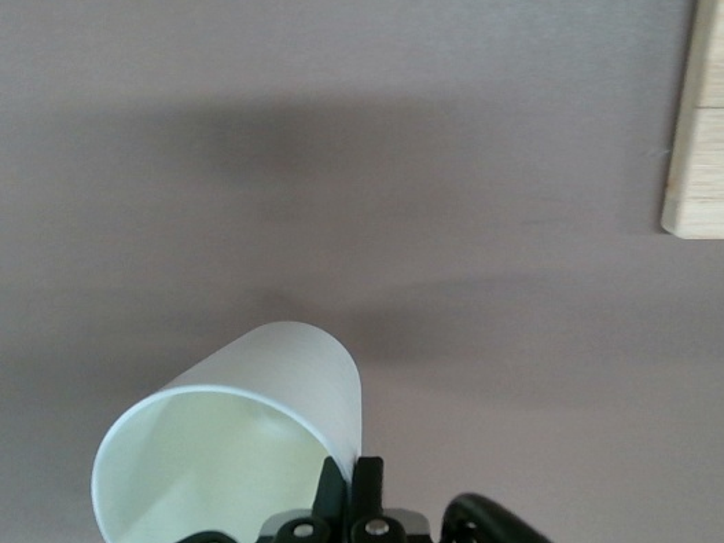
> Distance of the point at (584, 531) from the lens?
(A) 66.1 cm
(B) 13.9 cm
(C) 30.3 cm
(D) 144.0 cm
(C) 30.3 cm
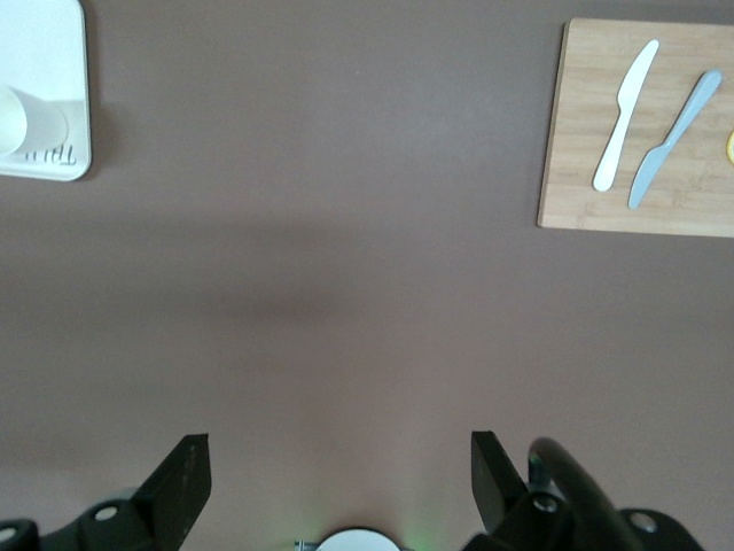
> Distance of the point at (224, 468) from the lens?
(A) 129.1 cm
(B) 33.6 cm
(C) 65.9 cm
(C) 65.9 cm
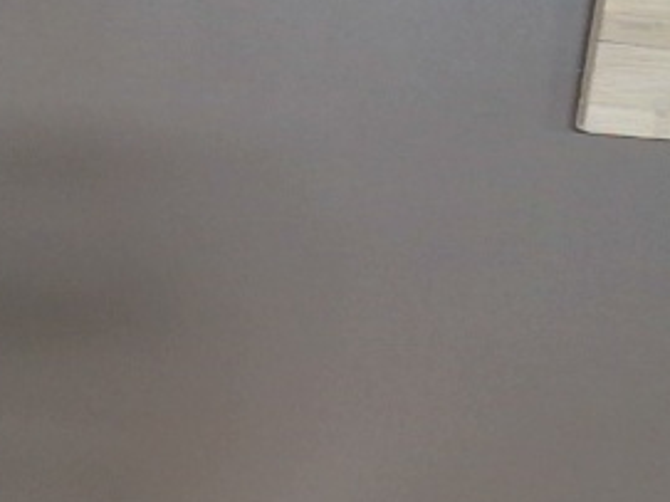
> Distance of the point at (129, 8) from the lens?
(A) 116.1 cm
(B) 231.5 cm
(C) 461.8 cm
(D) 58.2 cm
(D) 58.2 cm
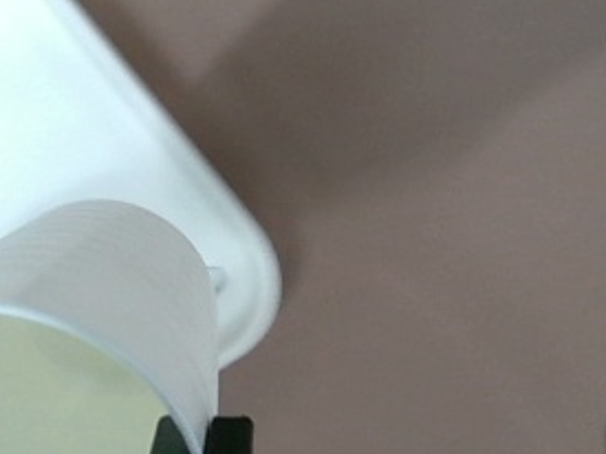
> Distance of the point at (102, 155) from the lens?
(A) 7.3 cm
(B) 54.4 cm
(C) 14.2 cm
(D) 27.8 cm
(D) 27.8 cm
